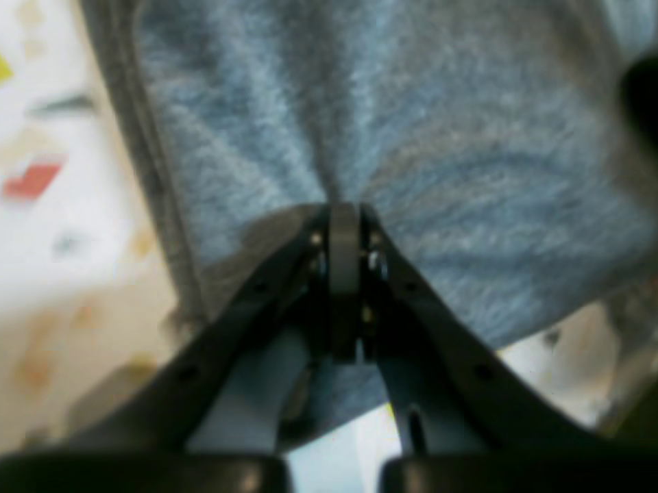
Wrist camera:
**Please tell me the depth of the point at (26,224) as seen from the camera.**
roughly 0.099 meters

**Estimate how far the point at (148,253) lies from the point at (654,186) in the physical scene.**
roughly 0.210 meters

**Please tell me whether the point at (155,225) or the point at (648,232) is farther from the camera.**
the point at (648,232)

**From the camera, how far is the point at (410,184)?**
roughly 0.126 meters

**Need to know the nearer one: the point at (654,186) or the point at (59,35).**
the point at (59,35)

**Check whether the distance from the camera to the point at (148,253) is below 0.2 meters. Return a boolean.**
true

